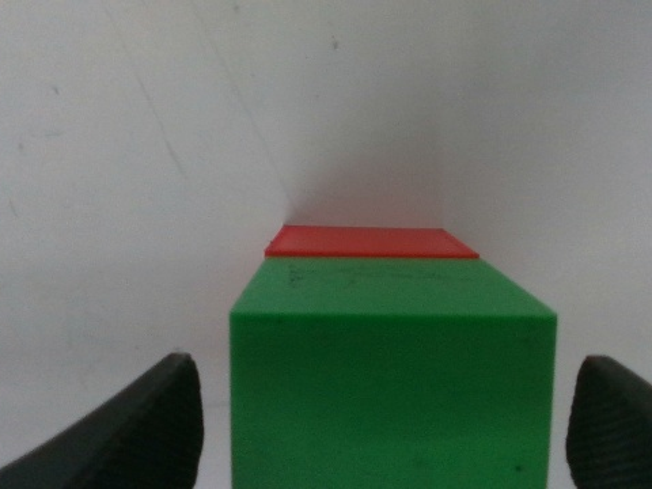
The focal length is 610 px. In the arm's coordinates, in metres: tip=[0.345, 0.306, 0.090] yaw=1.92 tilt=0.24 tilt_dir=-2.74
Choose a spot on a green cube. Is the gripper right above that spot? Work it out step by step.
Green cube: at (393, 351)
Going straight down, the gripper lands at: (383, 407)
Gap right in the picture ≈ 0.000 m
Gap up in the picture ≈ 0.018 m
Picture right, in the arm's axes = (cos(yaw), sin(yaw)) = (cos(1.92), sin(1.92)) = (-0.342, 0.940)
Picture up, in the arm's axes = (-sin(yaw), cos(yaw)) = (-0.940, -0.342)
Move = gap right · picture right + gap up · picture up = 0.000 · (-0.342, 0.940) + 0.018 · (-0.940, -0.342) = (-0.017, -0.006) m
Goal = tip + move = (0.345, 0.306) + (-0.017, -0.006) = (0.328, 0.300) m
Distance to move = √((-0.017)² + (-0.006)²) = 0.018 m
Lined up (within 0.02 m)? 0.018 < 0.02, so yes
